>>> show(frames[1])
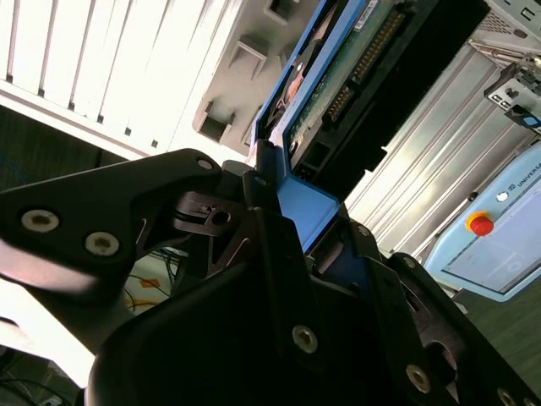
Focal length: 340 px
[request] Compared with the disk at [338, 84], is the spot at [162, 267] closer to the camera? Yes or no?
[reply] no
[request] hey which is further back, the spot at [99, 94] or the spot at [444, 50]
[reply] the spot at [99, 94]
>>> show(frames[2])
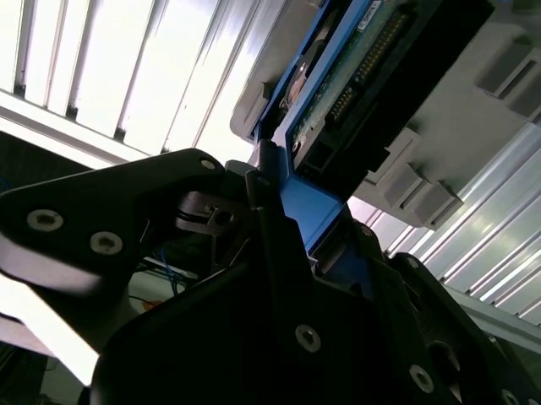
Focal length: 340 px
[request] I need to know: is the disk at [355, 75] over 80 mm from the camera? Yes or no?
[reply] yes
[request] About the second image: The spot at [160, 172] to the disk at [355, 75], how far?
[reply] approximately 68 mm
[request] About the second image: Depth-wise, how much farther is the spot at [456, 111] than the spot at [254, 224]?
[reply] approximately 166 mm
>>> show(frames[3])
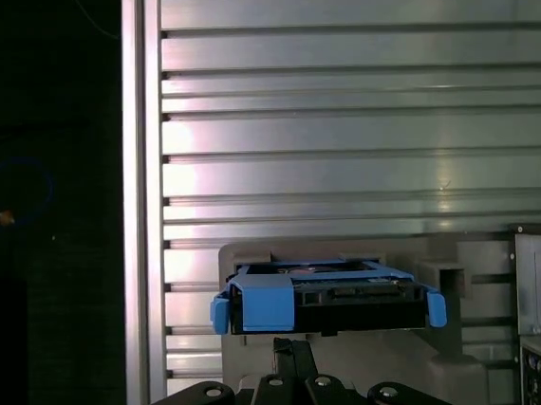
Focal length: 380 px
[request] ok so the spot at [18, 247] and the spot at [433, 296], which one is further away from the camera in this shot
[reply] the spot at [18, 247]
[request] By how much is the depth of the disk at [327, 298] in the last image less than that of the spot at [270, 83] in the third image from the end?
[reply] 239 mm
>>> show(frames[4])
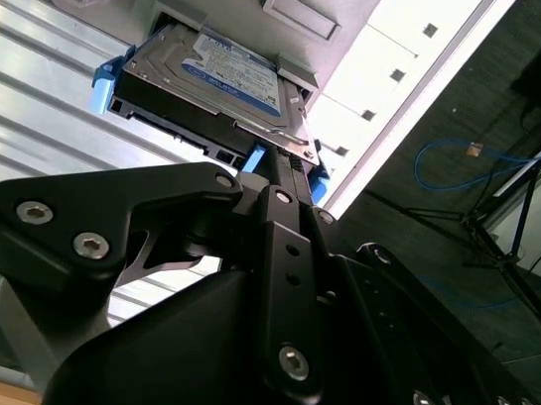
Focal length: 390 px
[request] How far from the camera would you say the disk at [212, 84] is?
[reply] approximately 199 mm
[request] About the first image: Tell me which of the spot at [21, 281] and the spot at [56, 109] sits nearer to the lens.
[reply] the spot at [21, 281]
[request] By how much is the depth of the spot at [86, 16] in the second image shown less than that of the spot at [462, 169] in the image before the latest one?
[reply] 118 mm
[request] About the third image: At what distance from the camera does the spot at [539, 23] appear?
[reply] approximately 356 mm
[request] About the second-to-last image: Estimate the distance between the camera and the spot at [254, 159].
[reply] approximately 350 mm
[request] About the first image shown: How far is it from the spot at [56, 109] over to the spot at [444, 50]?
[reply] approximately 501 mm
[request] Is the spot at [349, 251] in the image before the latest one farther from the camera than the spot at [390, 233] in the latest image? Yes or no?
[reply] no
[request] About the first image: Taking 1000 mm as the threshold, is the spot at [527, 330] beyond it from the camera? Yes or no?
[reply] yes
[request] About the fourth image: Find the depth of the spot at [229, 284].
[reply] approximately 85 mm
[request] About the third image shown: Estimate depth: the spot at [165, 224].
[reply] approximately 348 mm
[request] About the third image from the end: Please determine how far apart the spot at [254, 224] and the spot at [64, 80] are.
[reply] approximately 245 mm
